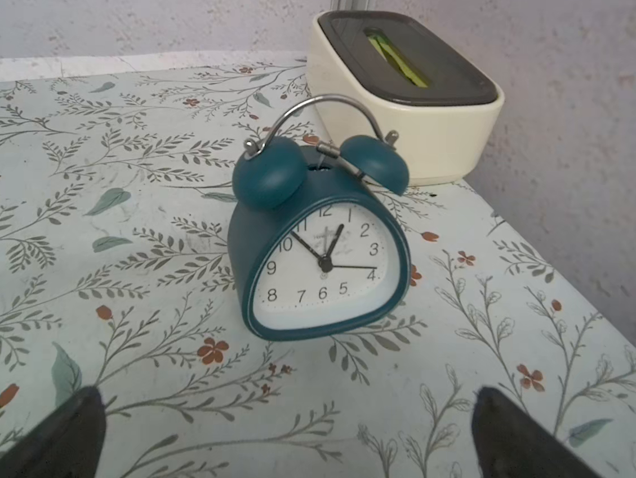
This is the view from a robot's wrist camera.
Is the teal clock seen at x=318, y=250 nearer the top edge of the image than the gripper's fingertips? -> yes
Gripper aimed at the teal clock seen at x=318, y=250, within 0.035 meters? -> yes
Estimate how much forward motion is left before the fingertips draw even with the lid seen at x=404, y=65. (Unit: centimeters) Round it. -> roughly 28 centimeters
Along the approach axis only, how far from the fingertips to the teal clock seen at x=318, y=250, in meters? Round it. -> roughly 0.09 meters
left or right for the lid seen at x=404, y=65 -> right
